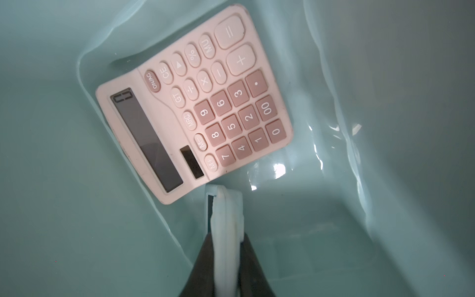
A rangefinder aimed at the blue calculator at 226,211 accidentally measured the pink calculator at 195,108 instead. Is the resulting reading for the blue calculator at 226,211 too low or too high? Answer: Too high.
Should the photographer's focus distance for the blue calculator at 226,211 be set nearer or farther compared with that for the pink calculator at 195,108? Answer: Nearer.
